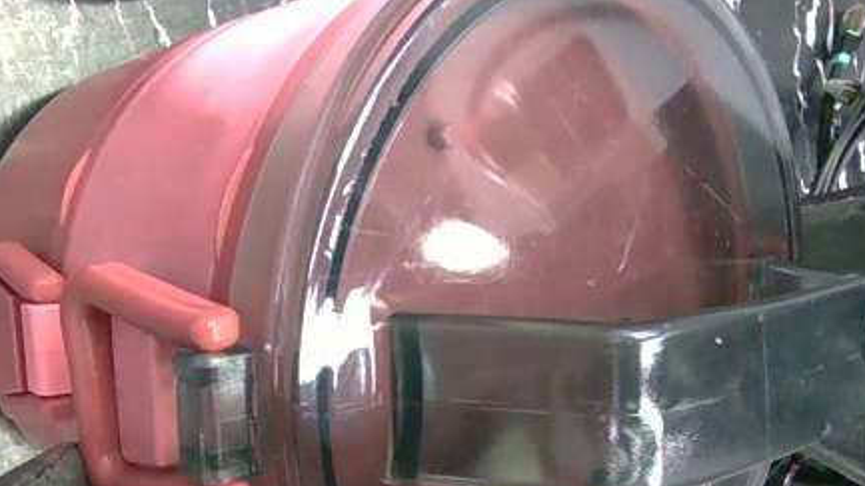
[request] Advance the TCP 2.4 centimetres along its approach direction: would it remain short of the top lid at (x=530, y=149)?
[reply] Yep.
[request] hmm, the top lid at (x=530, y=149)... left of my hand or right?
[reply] Right.
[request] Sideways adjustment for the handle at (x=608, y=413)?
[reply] 1.4 inches right.
